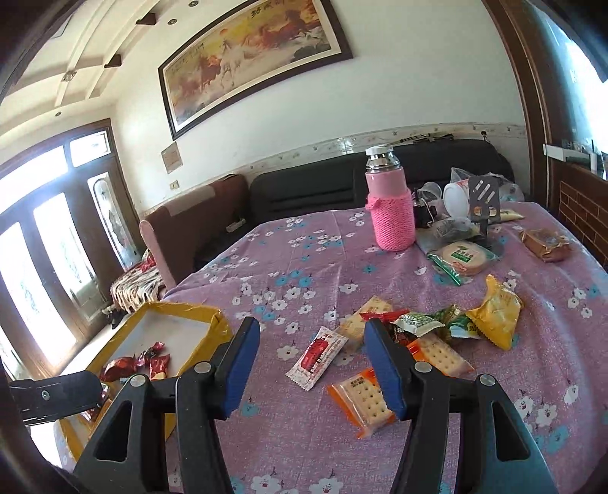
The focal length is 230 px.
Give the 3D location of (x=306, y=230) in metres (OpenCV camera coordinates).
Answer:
(-0.010, -0.080, 0.610)

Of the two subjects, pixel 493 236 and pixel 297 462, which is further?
pixel 493 236

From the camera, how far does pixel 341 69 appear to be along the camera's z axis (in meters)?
1.21

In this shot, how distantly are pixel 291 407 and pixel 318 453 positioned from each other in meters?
0.06

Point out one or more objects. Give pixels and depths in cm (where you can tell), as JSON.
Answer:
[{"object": "round biscuit pack", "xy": [464, 258], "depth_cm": 29.6}, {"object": "orange cracker pack", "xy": [361, 399], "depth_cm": 17.1}, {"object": "pink knitted flask", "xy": [390, 213], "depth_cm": 36.9}, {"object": "brown pack", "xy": [545, 241]}, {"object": "white cup", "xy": [456, 198], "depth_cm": 40.8}, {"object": "dark metal stand", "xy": [483, 198], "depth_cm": 30.0}]

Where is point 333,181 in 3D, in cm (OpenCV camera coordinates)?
(14.7, -51.7, 145.1)

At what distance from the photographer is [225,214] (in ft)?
5.42

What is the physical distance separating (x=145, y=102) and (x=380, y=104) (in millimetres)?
2612

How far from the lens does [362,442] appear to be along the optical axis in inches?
5.82

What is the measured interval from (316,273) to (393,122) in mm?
1453

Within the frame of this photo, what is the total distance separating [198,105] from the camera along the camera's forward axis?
1642 millimetres

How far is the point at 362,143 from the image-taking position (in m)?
1.46

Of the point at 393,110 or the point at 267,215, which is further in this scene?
the point at 267,215

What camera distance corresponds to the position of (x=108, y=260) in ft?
7.24

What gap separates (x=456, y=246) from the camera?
1.080 feet

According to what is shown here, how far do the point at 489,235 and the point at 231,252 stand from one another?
610 mm

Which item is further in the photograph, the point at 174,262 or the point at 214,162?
the point at 214,162

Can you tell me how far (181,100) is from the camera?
1.65 m
